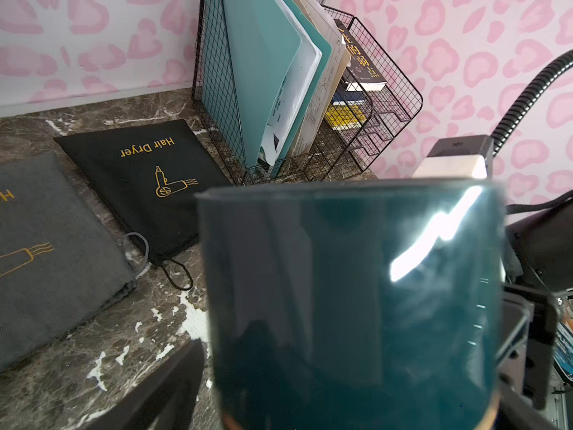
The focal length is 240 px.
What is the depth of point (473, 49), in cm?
57.1
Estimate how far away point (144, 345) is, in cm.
33.4
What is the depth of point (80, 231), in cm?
35.1
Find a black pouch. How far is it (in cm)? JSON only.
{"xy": [148, 166], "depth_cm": 43.5}
